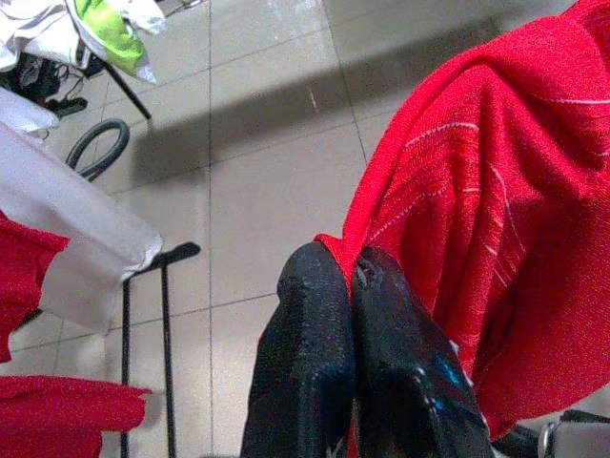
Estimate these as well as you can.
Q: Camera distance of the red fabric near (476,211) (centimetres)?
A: 10.8 cm
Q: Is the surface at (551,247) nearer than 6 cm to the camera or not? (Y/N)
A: N
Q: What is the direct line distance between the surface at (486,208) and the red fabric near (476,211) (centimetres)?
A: 0.3 cm
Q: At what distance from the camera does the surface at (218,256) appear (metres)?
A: 1.152 m
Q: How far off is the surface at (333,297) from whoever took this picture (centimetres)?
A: 7.1 cm
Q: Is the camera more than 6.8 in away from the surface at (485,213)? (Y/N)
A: N
